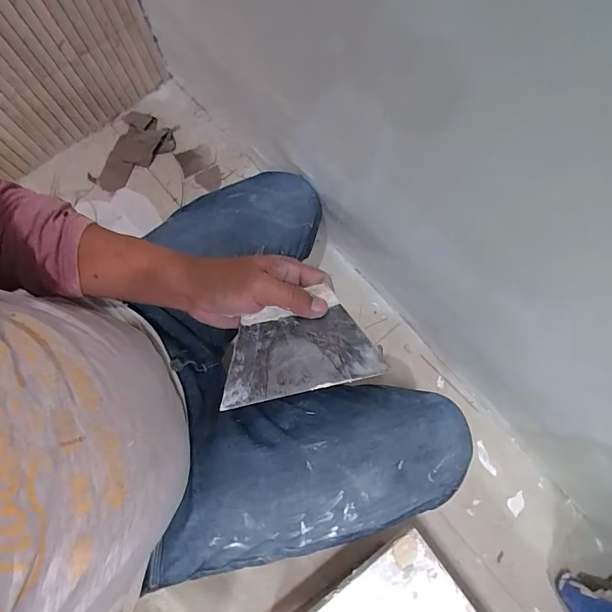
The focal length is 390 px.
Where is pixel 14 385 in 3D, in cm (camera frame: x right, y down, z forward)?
(-20.0, 5.5, 26.5)

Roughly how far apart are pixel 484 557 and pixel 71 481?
706 millimetres

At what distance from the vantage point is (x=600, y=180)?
0.444m

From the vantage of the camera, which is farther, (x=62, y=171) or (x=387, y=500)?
(x=62, y=171)

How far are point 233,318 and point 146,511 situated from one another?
6.74 inches

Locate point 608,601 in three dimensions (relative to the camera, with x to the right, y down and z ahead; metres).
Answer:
(0.441, 0.431, 0.566)

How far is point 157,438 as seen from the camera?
0.332m

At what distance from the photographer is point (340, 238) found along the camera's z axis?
761mm

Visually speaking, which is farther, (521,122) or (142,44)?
(142,44)

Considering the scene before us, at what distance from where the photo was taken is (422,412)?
48.3 centimetres

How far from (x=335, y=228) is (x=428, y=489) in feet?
1.563

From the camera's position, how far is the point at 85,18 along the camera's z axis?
73.5cm

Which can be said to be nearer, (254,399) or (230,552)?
(254,399)

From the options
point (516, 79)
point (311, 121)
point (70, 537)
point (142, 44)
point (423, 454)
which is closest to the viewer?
point (70, 537)

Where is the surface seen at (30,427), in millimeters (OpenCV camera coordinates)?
(-183, 81, 257)

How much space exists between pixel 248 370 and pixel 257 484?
0.159 m

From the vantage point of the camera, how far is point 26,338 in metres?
0.295

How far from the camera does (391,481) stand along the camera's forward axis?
0.437m

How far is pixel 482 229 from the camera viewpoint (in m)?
0.484

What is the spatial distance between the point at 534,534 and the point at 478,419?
20.9cm

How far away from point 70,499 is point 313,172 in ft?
1.788

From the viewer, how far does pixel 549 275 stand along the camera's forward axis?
49.6 centimetres

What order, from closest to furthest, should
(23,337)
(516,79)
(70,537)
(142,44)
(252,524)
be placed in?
1. (70,537)
2. (23,337)
3. (516,79)
4. (252,524)
5. (142,44)
